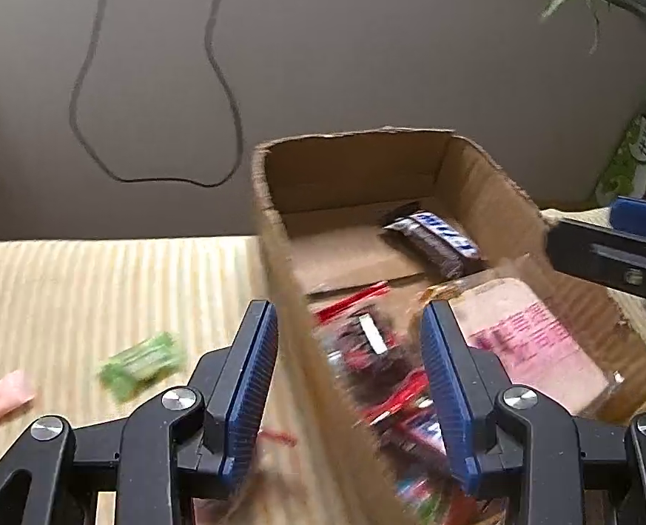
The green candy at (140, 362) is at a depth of 9 inches.
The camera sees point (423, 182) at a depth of 14 inches.
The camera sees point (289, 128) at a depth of 24 inches.
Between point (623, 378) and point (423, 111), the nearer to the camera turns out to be point (623, 378).
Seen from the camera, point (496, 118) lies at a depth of 26 inches.
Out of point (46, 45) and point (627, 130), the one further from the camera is point (627, 130).
